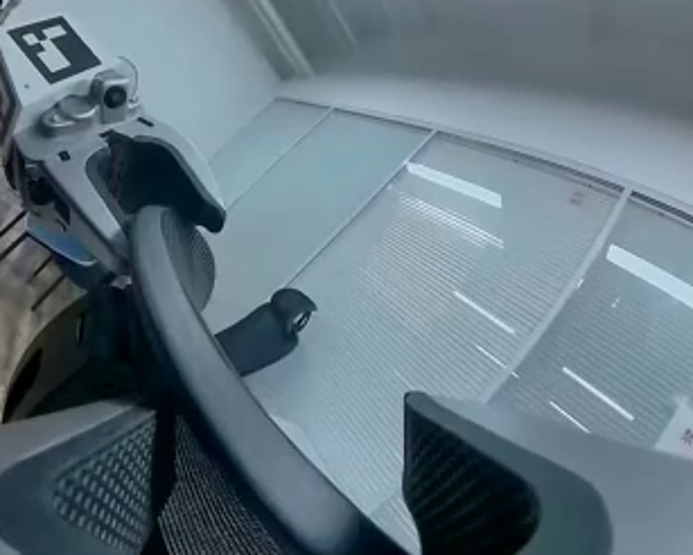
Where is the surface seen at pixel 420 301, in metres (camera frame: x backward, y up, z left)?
(-1.462, -0.102, -0.317)

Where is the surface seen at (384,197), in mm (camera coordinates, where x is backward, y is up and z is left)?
(-1846, 437, -217)

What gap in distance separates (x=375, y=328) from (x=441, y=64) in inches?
81.08

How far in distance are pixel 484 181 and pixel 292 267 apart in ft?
3.601

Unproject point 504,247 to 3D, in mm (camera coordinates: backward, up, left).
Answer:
(-1412, 118, -672)

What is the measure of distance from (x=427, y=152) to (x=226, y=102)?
2.351 m

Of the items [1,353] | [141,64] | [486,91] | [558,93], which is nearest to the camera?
[1,353]

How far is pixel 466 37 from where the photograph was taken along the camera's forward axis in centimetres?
231.3

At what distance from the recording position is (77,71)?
17.4cm

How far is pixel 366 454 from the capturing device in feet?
4.025

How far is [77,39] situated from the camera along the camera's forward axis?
0.179 meters

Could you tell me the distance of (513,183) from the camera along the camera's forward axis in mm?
1535

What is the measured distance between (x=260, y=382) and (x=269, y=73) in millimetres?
3234

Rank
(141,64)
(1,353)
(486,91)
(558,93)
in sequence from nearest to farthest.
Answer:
(1,353) < (558,93) < (486,91) < (141,64)

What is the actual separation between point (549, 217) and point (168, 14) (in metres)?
3.527

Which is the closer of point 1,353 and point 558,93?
point 1,353

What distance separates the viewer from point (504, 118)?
68.68 inches

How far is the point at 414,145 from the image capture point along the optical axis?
196.3cm

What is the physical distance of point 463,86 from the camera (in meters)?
2.036

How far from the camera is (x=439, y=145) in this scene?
187.9cm

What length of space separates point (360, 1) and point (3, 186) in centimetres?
359.5

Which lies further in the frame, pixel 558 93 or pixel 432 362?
pixel 558 93

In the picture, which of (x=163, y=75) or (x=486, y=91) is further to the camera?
(x=163, y=75)
